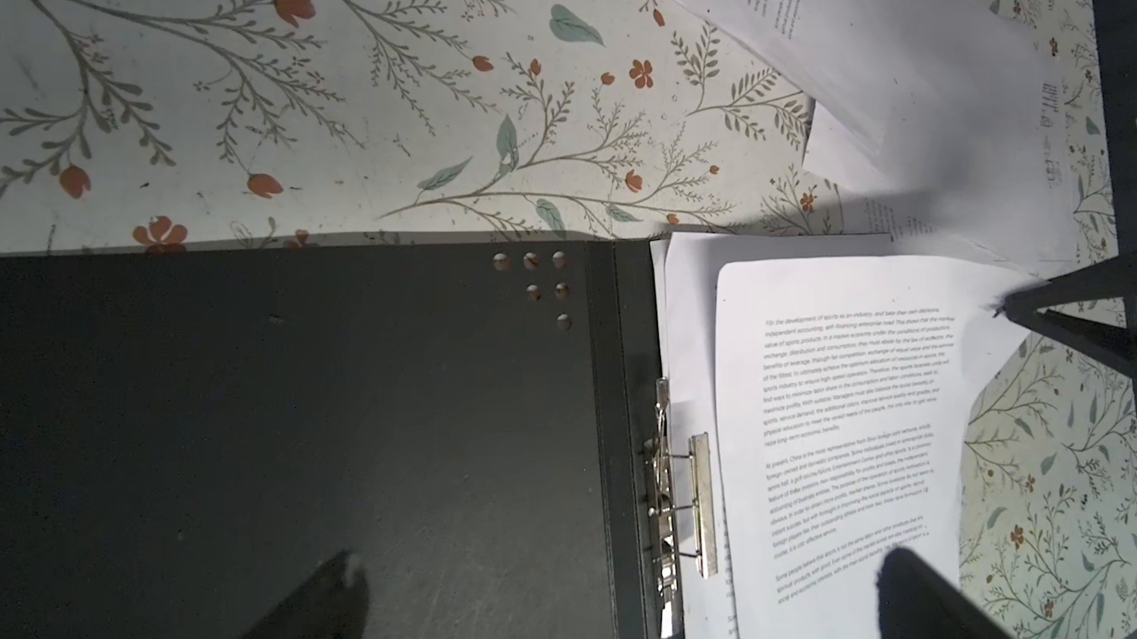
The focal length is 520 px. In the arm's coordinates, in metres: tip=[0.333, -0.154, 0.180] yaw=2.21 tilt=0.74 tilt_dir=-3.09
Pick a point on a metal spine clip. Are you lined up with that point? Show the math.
Metal spine clip: pixel (659, 448)
Where the gripper would land if it went straight down: (457, 447)
Error right in the picture ≈ 0.103 m
Error up in the picture ≈ -0.007 m
Picture right, in the arm's axes = (cos(yaw), sin(yaw)) = (cos(2.21), sin(2.21)) = (-0.597, 0.803)
Picture up, in the arm's axes = (-sin(yaw), cos(yaw)) = (-0.803, -0.597)
Move = error right × picture right + error up × picture up = 0.103 × (-0.597, 0.803) + (-0.007) × (-0.803, -0.597) = (-0.056, 0.087) m
Goal = tip + move = (0.333, -0.154) + (-0.056, 0.087) = (0.277, -0.067) m
Distance to move = √((-0.056)² + 0.087²) = 0.103 m
Lined up (within 0.02 m)? 0.103 ≥ 0.02, so no
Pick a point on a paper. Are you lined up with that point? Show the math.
Paper: pixel (860, 348)
Where the gripper would land if it went straight down: (457, 447)
Error right in the picture ≈ 0.269 m
Error up in the picture ≈ 0.043 m
Picture right, in the arm's axes = (cos(yaw), sin(yaw)) = (cos(2.21), sin(2.21)) = (-0.597, 0.803)
Picture up, in the arm's axes = (-sin(yaw), cos(yaw)) = (-0.803, -0.597)
Move = error right × picture right + error up × picture up = 0.269 × (-0.597, 0.803) + 0.043 × (-0.803, -0.597) = (-0.195, 0.190) m
Goal = tip + move = (0.333, -0.154) + (-0.195, 0.190) = (0.138, 0.036) m
Distance to move = √((-0.195)² + 0.190²) = 0.272 m
Lined up (within 0.02 m)? 0.272 ≥ 0.02, so no
